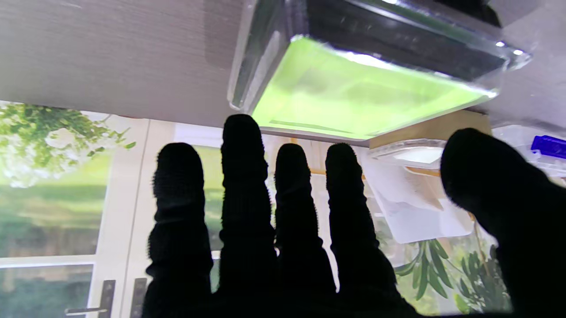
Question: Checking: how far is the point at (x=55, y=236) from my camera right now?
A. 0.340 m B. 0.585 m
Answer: A.

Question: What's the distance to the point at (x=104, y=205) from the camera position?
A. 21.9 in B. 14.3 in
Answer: B.

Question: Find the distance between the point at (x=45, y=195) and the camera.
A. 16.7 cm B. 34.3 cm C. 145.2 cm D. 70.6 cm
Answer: B.

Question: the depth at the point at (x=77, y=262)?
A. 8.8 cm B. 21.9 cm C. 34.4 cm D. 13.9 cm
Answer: C.

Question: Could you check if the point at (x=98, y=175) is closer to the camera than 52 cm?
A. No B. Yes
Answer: B.

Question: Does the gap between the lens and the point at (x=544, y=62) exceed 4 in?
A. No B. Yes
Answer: B.

